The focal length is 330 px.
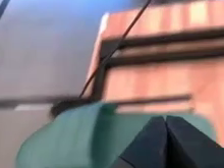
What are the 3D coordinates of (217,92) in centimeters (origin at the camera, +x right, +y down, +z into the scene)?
(20.4, 1.6, 62.5)

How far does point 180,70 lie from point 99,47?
0.20 meters

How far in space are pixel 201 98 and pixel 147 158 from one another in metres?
0.58

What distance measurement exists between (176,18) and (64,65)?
1352mm

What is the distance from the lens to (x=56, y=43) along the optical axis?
221.1 cm

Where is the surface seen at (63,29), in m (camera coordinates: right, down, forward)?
(-0.327, -0.378, 2.284)

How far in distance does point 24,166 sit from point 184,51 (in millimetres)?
417

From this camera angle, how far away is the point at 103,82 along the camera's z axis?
726 mm

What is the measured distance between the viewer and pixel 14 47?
2325mm

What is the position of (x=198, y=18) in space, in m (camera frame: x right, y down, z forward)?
(0.201, -0.152, 0.752)

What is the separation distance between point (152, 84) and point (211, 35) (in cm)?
16.9

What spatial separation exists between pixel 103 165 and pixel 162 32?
44.0 centimetres

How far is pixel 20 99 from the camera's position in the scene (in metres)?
1.99

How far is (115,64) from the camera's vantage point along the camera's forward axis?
75.0 centimetres

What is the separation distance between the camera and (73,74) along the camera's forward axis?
6.481 ft

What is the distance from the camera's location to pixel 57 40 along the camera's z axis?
2.23m

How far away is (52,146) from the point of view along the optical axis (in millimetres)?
406

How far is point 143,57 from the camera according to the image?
0.73 meters
